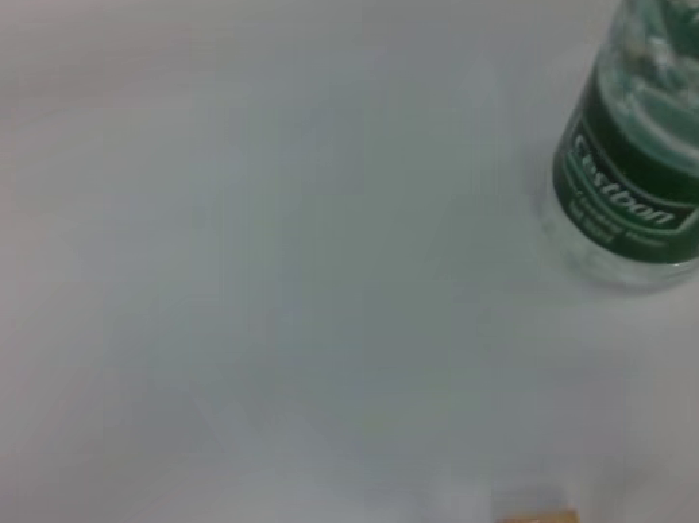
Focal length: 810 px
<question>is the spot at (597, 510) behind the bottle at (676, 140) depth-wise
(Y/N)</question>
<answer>Y.</answer>
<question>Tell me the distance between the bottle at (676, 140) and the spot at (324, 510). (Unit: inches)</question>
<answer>Around 5.6 in, point to point.</answer>
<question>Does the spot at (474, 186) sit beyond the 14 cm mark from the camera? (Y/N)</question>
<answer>Y.</answer>
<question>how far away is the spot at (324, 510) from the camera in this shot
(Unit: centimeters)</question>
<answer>24.5 cm.</answer>
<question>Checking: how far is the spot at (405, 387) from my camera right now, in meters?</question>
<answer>About 0.260 m from the camera.</answer>
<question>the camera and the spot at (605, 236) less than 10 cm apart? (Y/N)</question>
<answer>N.</answer>
